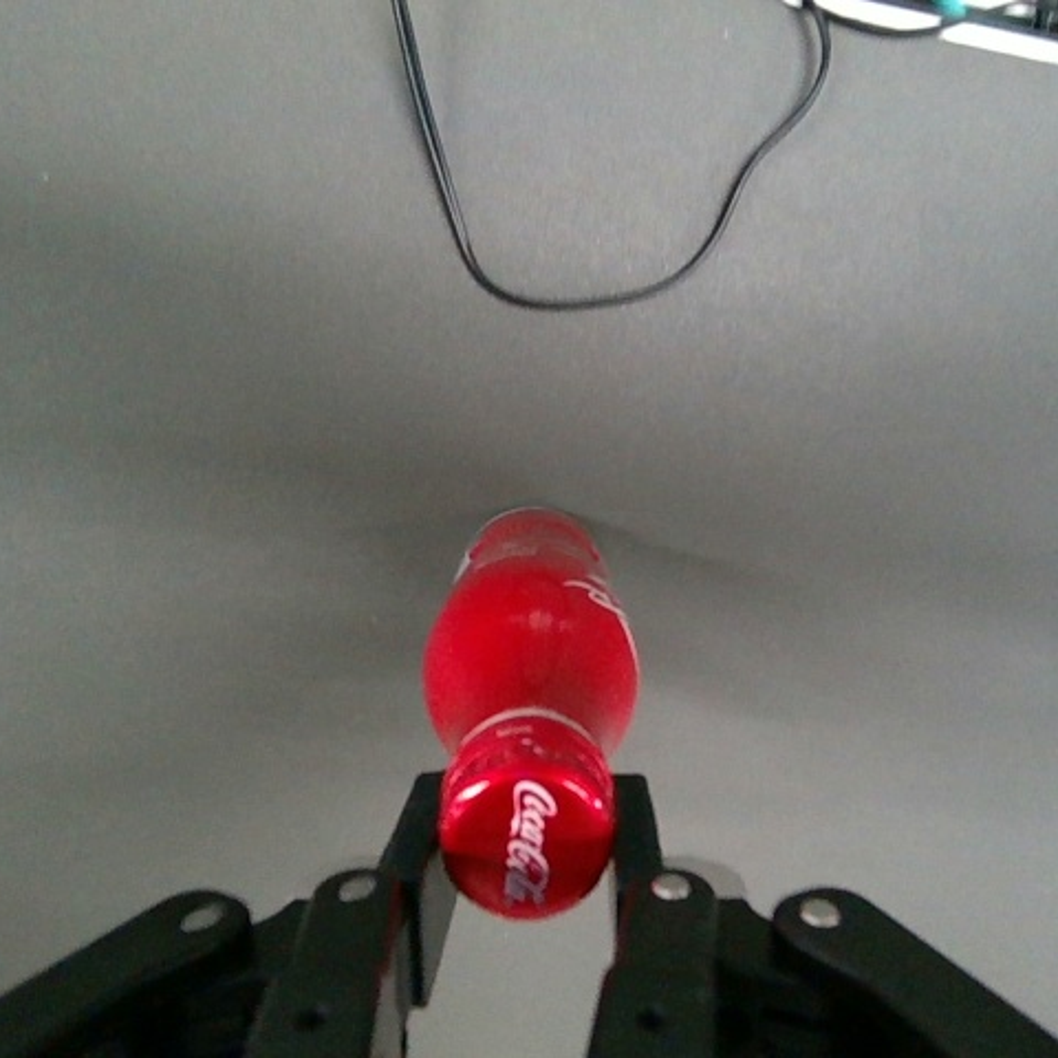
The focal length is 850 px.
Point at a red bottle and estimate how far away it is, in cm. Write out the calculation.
Pixel: (532, 660)
Opposite edges: (434, 723), (634, 703)
Size in the image = sqrt((634 - 434)**2 + (723 - 703)**2) = 201 px
Actual size ~ 4.2 cm
Depth = focal length * actual size / size in the image = 850 * 4.2 / 201 = 17.8 cm
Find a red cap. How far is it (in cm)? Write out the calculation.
Pixel: (527, 787)
Opposite edges: (526, 710), (526, 918)
Size in the image = 918 - 710 = 208 px
Actual size ~ 3.1 cm
Depth = focal length * actual size / size in the image = 850 * 3.1 / 208 = 12.7 cm
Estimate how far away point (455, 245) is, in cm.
28.5
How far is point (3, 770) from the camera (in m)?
0.298
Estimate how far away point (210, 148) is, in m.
0.273
